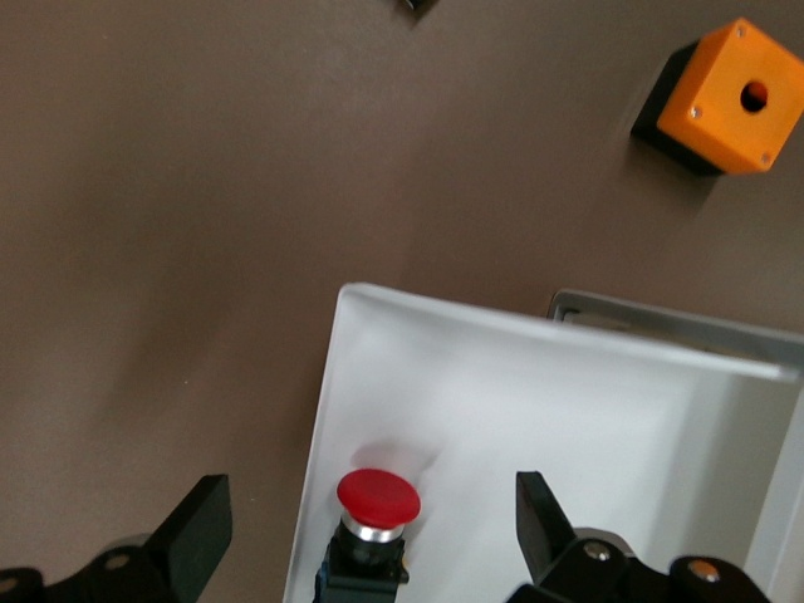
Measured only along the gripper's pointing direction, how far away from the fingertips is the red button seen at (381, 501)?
Roughly 1.7 in.

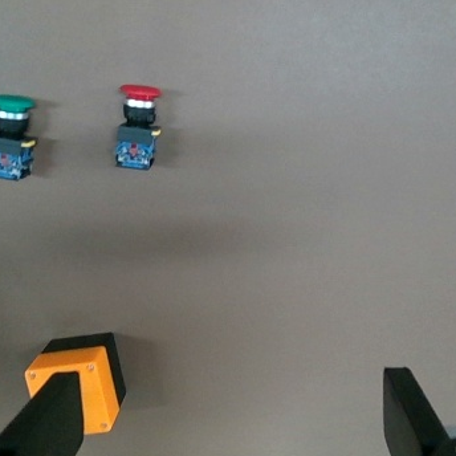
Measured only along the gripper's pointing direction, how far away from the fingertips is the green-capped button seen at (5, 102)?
Roughly 12.8 in.

